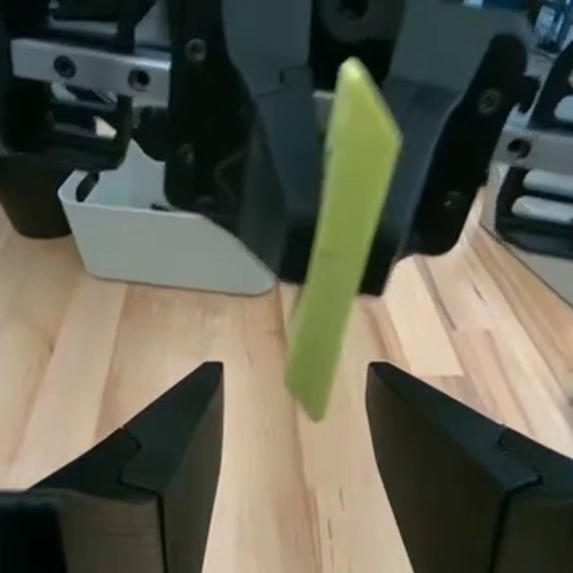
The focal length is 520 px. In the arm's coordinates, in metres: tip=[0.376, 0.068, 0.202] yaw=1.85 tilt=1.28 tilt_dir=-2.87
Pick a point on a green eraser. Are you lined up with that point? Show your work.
Green eraser: pixel (363, 135)
Where the gripper would land if lowered vertically: (306, 382)
Offset right in the image: about 0.000 m
Offset up in the image: about -0.015 m, ignoring height (the point only appears above the landing spot because of the viewpoint)
Image right, in the arm's axes = (cos(yaw), sin(yaw)) = (cos(1.85), sin(1.85)) = (-0.276, 0.961)
Image up, in the arm's axes = (-sin(yaw), cos(yaw)) = (-0.961, -0.276)
Move = offset right * image right + offset up * image up = 0.000 * (-0.276, 0.961) + (-0.015) * (-0.961, -0.276) = (0.014, 0.004) m
New position = tip + move = (0.376, 0.068) + (0.014, 0.004) = (0.390, 0.072) m
Distance to move = sqrt(0.014^2 + 0.004^2) = 0.015 m
Lined up (within 0.02 m)? 0.015 < 0.02, so yes
